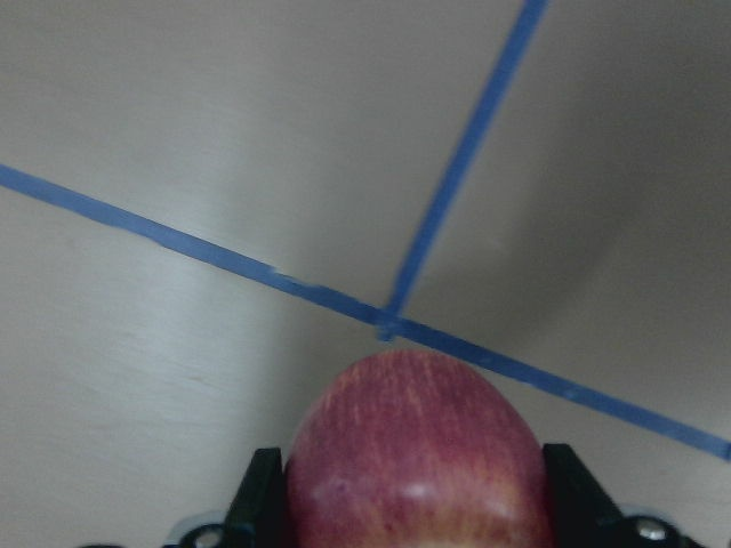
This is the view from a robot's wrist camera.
Taking depth into account, the spot at (589, 168) and the spot at (360, 379) are 7 in apart.
The photo places the spot at (589, 168) at a depth of 10 in.
The spot at (184, 488) lies at roughly 11 in from the camera.
